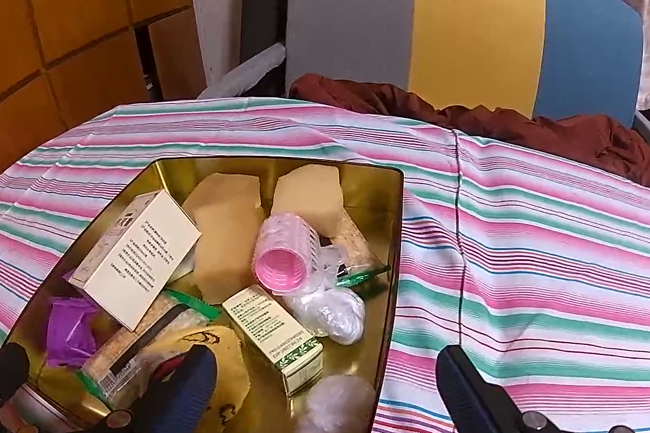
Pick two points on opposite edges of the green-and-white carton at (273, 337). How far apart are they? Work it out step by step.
Actual size ≈ 3.0 cm
Endpoints: (259, 349), (297, 320)
Size in the image = √((297 − 259)² + (349 − 320)²) = 48 px
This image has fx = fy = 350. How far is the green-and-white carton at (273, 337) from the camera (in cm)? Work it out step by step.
Depth = focal length × actual size / size in the image = 350 × 3.0 / 48 = 21.9 cm
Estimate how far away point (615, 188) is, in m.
0.379
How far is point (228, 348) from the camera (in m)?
0.210
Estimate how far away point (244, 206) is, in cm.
27.6
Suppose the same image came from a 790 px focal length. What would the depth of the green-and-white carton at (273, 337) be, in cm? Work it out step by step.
Depth = focal length × actual size / size in the image = 790 × 3.0 / 48 = 49.4 cm
